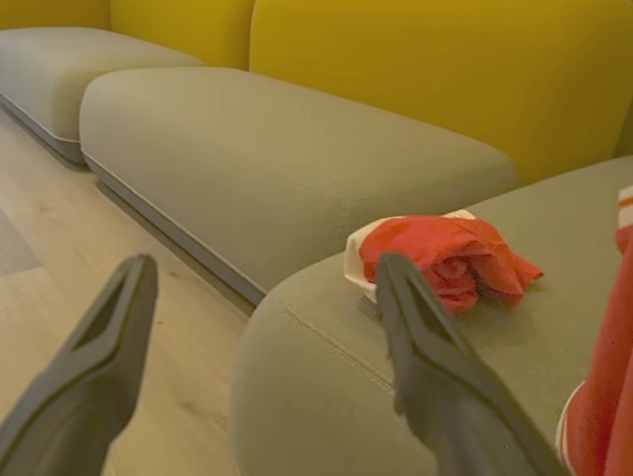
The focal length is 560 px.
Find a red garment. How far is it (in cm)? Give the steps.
Pixel: (457, 248)
Edge pixels: (373, 232), (526, 287)
Apparent size = sqrt((526 - 373)^2 + (287 - 232)^2) = 163 px
True size ≈ 14.5 cm
Distance from the camera = focal length * true size / apparent size = 560 * 14.5 / 163 = 49.8 cm
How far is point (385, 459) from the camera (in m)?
0.46
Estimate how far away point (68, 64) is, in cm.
175.9
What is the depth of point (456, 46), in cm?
129.1
